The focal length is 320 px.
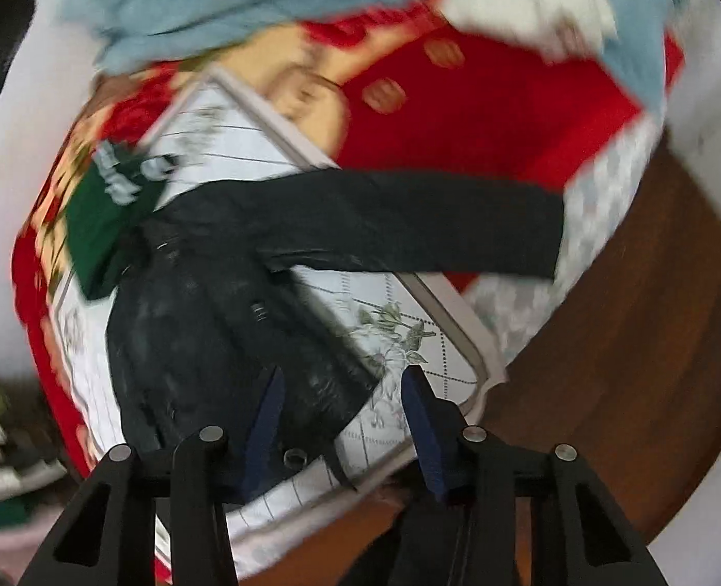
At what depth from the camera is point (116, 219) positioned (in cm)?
46.0

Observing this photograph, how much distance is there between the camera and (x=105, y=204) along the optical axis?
1.475ft

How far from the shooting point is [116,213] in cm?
45.8

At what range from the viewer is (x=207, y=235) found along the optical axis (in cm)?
43.3

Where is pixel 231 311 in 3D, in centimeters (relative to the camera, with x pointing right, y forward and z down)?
(-17.7, 41.6, 2.6)

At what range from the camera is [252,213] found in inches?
16.43

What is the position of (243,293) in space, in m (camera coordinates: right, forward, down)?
(-0.159, 0.414, 0.001)

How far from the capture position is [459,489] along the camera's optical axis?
7.4cm

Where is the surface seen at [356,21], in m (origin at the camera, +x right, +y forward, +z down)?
(-0.002, 0.399, -0.459)

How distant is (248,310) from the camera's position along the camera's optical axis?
1.354 ft

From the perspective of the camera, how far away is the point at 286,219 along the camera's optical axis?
16.03 inches

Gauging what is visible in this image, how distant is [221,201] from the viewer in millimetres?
430

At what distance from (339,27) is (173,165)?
383mm

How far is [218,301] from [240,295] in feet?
0.127
